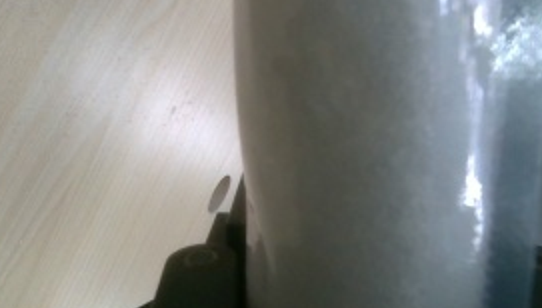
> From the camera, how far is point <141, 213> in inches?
Its depth is about 14.0 in.
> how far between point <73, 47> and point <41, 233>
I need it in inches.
About 4.3 in.
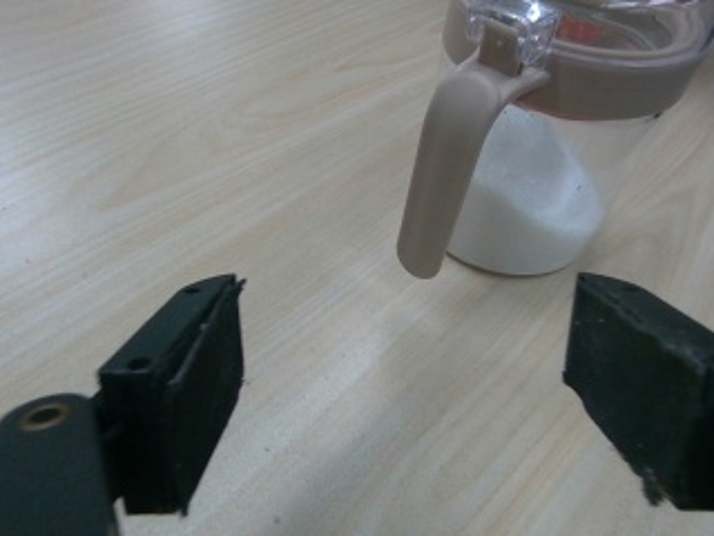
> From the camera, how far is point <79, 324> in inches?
Its depth is about 6.8 in.
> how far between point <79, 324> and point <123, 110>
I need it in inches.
About 5.2 in.
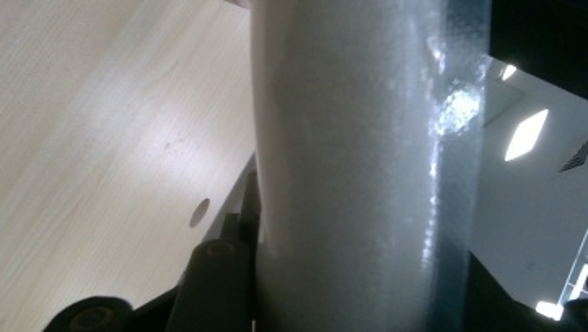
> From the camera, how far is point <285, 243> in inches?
Its depth is about 2.6 in.
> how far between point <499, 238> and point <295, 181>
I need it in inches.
About 95.9 in.
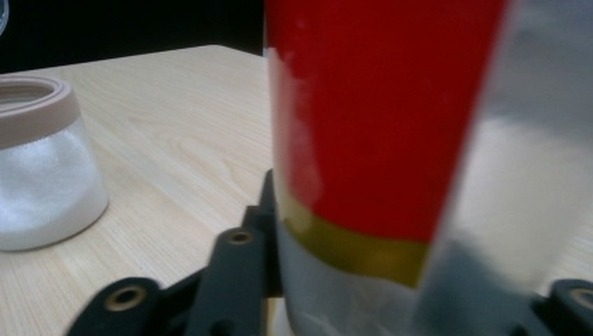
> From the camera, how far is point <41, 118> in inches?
Its depth is about 6.6 in.
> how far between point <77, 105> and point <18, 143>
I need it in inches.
About 1.7 in.
